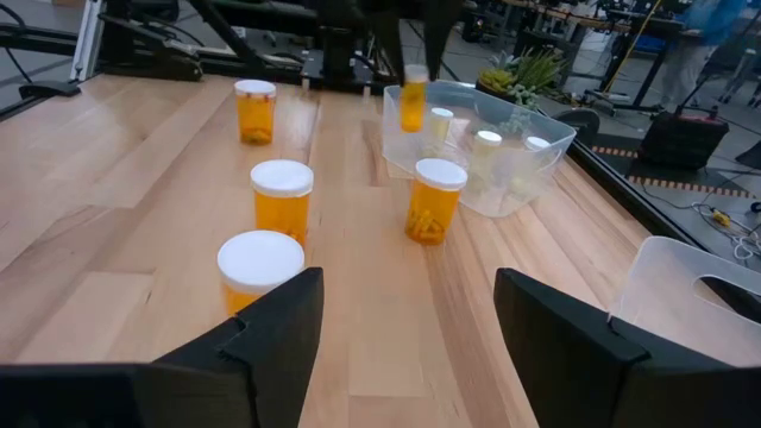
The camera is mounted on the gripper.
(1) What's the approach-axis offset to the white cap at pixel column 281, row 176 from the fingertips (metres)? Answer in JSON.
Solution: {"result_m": 0.185}
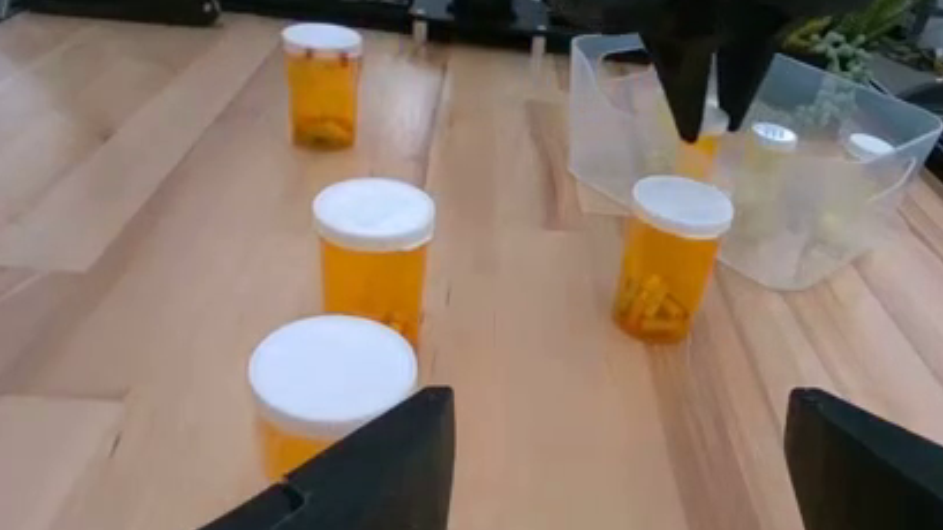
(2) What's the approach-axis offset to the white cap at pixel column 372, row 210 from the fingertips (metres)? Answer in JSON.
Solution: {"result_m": 0.185}
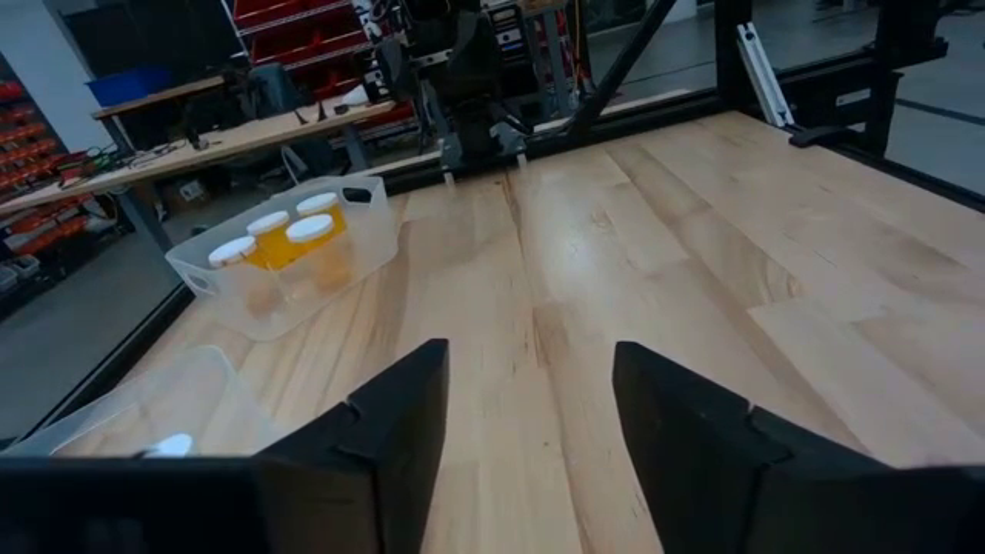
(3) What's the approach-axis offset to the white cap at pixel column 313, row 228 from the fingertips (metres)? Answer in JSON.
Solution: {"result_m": 0.374}
